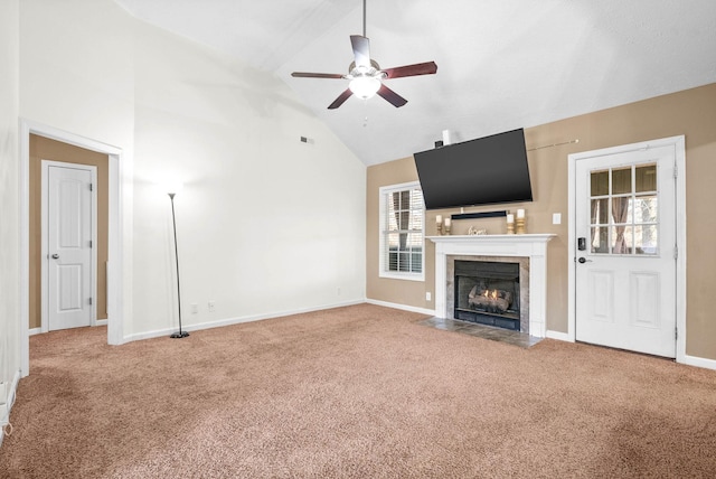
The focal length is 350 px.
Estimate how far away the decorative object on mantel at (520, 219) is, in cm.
434.0
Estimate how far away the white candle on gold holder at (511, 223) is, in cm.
441.8
